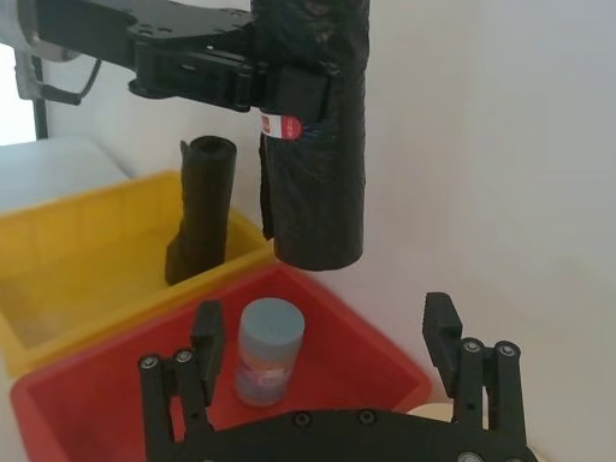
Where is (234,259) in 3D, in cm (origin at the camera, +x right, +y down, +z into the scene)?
(-7.6, 2.9, 48.6)

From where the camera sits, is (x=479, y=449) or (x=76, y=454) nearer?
(x=479, y=449)

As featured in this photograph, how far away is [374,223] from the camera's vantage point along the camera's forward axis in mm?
376

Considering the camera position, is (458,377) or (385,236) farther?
(385,236)

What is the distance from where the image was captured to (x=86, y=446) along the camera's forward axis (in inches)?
13.28

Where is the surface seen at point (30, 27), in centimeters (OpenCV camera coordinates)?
(-13.5, -10.0, 22.5)

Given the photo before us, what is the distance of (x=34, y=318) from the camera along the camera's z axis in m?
0.431

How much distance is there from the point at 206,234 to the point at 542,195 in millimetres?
276

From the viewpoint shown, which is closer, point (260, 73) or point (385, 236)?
point (260, 73)

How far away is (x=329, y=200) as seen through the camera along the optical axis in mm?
208

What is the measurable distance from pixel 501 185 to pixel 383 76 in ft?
0.365

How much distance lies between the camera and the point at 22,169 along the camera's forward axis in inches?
24.81

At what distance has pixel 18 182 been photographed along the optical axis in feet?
1.991

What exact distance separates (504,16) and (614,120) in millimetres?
82

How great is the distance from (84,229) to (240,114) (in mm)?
210

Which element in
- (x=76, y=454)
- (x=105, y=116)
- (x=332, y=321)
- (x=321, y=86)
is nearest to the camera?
(x=321, y=86)

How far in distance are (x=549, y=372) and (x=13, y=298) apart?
459 millimetres

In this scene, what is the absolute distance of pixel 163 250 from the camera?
1.771 ft

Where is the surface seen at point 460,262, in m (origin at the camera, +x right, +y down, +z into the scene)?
(0.106, 0.022, 0.332)

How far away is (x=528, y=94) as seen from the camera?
26.9 centimetres

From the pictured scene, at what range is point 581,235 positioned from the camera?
27.1cm

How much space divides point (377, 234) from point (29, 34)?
10.34 inches

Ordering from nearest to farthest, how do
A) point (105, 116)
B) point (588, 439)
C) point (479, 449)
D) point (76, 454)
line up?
point (479, 449) < point (588, 439) < point (76, 454) < point (105, 116)
